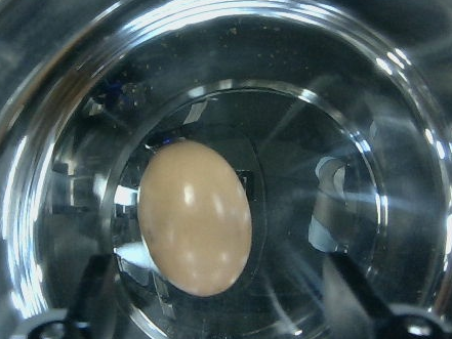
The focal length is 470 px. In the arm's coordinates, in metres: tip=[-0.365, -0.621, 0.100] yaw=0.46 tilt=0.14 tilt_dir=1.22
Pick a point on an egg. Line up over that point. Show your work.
Egg: pixel (194, 210)
Going straight down, the gripper lands at: (209, 259)
Gap right in the image ≈ -0.005 m
Gap up in the image ≈ 0.018 m
Image right, in the arm's axes = (cos(yaw), sin(yaw)) = (cos(0.46), sin(0.46)) = (0.896, 0.444)
Image up, in the arm's axes = (-sin(yaw), cos(yaw)) = (-0.444, 0.896)
Move = gap right · image right + gap up · image up = -0.005 · (0.896, 0.444) + 0.018 · (-0.444, 0.896) = (-0.012, 0.014) m
Target = tip + move = (-0.365, -0.621) + (-0.012, 0.014) = (-0.377, -0.607) m
Length of the move = √((-0.012)² + 0.014²) = 0.018 m
Already lined up (within 0.02 m)? 0.018 < 0.02, so yes
